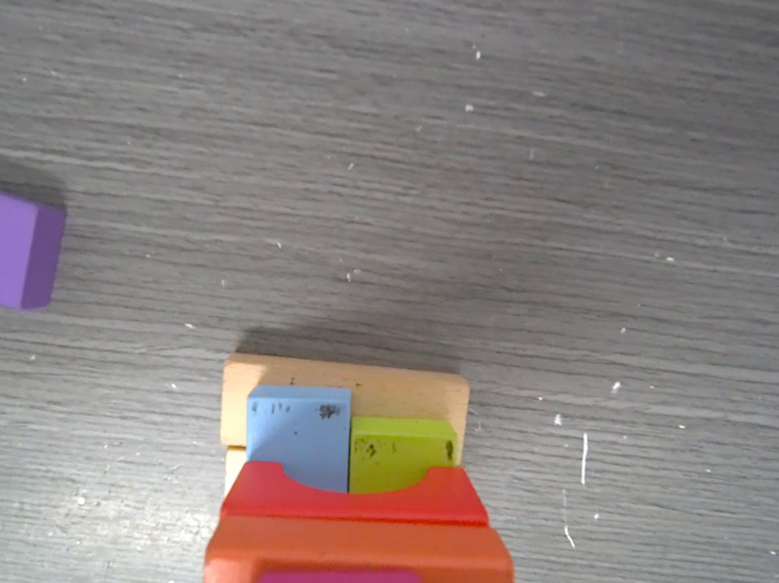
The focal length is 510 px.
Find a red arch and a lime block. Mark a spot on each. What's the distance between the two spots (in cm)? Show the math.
Red arch: pixel (355, 501), depth ≈ 12.1 cm
Lime block: pixel (400, 446), depth ≈ 14.0 cm
Difference across the image ≈ 1.5 cm
Depth difference = 14.0 - 12.1 = 1.9 cm
Distance = √(difference across the image² + depth difference²) = √(1.5² + 1.9²) = 2.4 cm
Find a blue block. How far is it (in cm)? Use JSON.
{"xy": [299, 429], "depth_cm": 13.9}
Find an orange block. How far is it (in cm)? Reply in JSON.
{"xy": [359, 555], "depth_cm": 10.0}
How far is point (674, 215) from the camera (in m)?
0.160
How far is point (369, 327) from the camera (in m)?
0.164
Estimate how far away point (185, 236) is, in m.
0.160
